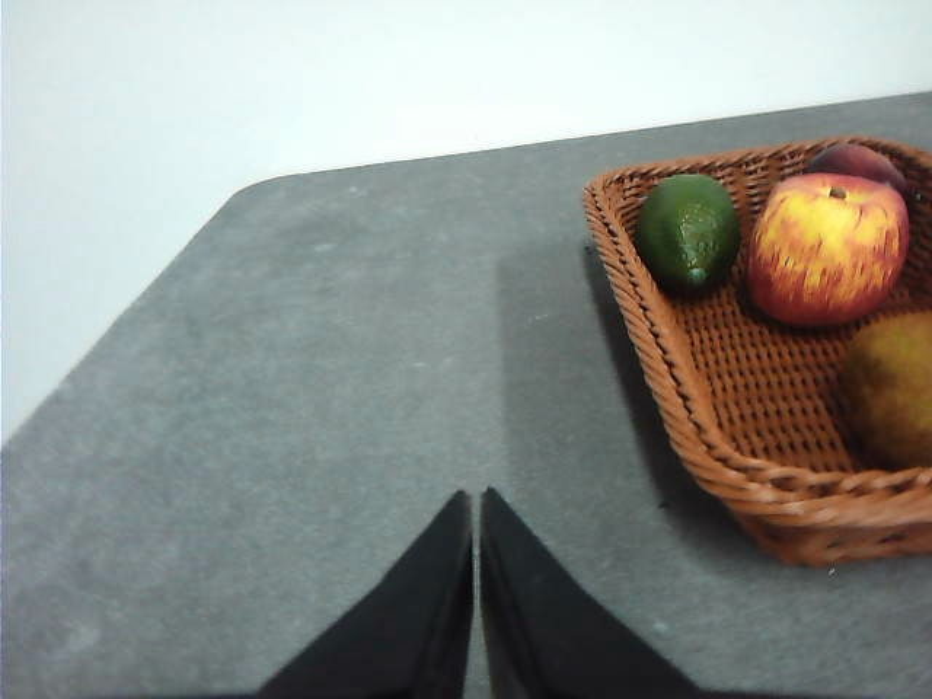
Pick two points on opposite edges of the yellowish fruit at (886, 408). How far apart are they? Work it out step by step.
Actual size ≈ 5.7 cm
Edge pixels: (886, 315), (886, 460)
Size in pixels = 460 − 315 = 145 px
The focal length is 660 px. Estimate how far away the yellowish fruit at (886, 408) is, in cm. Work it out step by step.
Distance = focal length × actual size / size in pixels = 660 × 5.7 / 145 = 25.9 cm
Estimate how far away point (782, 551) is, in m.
0.23
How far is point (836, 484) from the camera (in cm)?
18.9
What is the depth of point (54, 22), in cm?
63.6
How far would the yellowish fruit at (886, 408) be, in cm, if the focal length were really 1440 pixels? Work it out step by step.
Distance = focal length × actual size / size in pixels = 1440 × 5.7 / 145 = 56.6 cm
